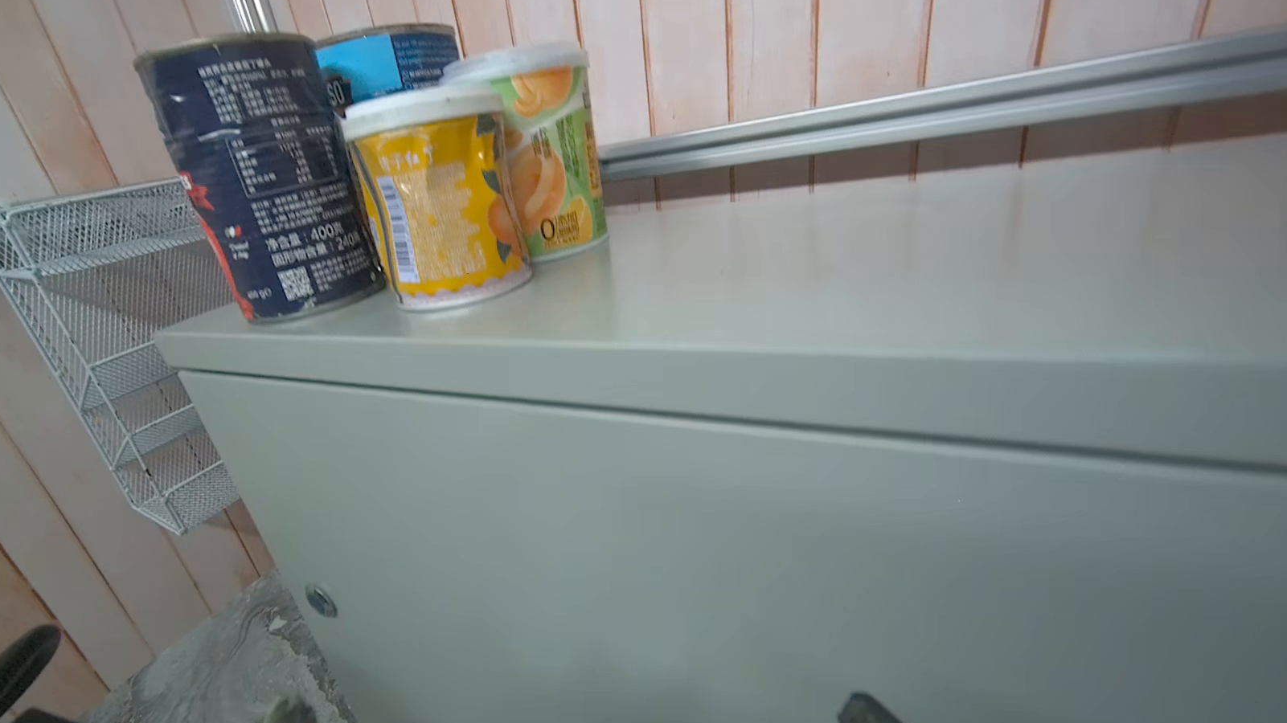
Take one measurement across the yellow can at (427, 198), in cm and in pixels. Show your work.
Physical size ≈ 5.9 cm
Opposite edges: (367, 209), (508, 185)
Size in pixels = √((508 - 367)² + (209 - 185)²) = 143 px
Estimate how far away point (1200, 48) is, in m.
0.305
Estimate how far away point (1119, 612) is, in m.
0.120
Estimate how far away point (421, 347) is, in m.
0.195
